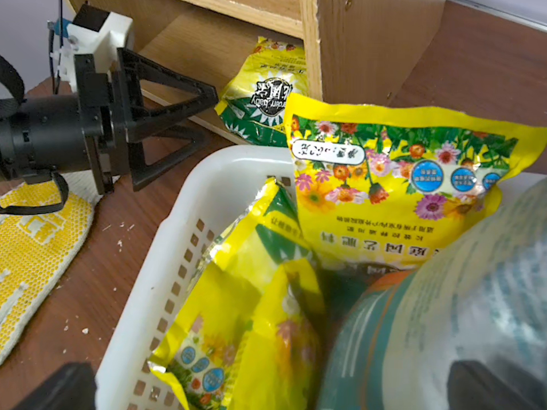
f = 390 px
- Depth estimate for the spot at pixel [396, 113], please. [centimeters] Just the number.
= 18.3
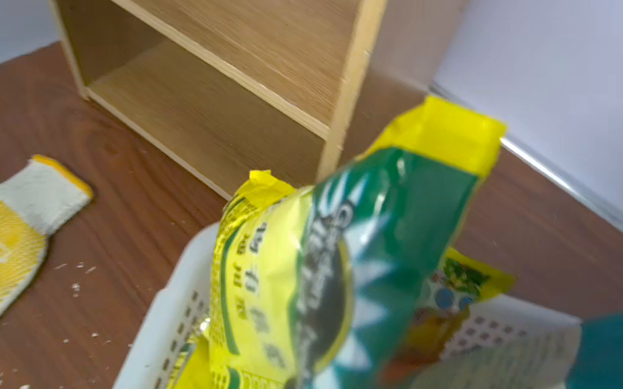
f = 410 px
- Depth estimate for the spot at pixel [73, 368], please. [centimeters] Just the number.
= 32.3
